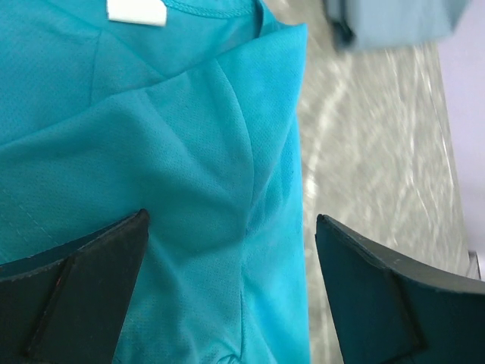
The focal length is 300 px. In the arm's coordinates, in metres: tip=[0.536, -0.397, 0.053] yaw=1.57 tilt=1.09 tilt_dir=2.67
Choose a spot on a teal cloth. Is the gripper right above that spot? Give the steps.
Teal cloth: at (169, 120)
Spot straight below the gripper: (205, 216)
Error right in the image ≈ -0.022 m
Error up in the image ≈ 0.051 m
Image right, in the arm's axes = (cos(yaw), sin(yaw)) = (cos(1.57), sin(1.57)) = (0.001, 1.000)
Image up, in the arm's axes = (-sin(yaw), cos(yaw)) = (-1.000, 0.001)
Move = error right · image right + error up · image up = -0.022 · (0.001, 1.000) + 0.051 · (-1.000, 0.001) = (-0.051, -0.022) m
Target = tip + move = (0.536, -0.397) + (-0.051, -0.022) = (0.485, -0.419) m
Distance to move = √((-0.051)² + (-0.022)²) = 0.056 m
Lined up (within 0.02 m)? 0.056 ≥ 0.02, so no
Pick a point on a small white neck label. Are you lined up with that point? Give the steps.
Small white neck label: at (137, 11)
Spot straight below the gripper: (205, 216)
Error right in the image ≈ -0.039 m
Error up in the image ≈ 0.104 m
Image right, in the arm's axes = (cos(yaw), sin(yaw)) = (cos(1.57), sin(1.57)) = (0.001, 1.000)
Image up, in the arm's axes = (-sin(yaw), cos(yaw)) = (-1.000, 0.001)
Move = error right · image right + error up · image up = -0.039 · (0.001, 1.000) + 0.104 · (-1.000, 0.001) = (-0.104, -0.039) m
Target = tip + move = (0.536, -0.397) + (-0.104, -0.039) = (0.432, -0.436) m
Distance to move = √((-0.104)² + (-0.039)²) = 0.111 m
Lined up (within 0.02 m)? 0.111 ≥ 0.02, so no
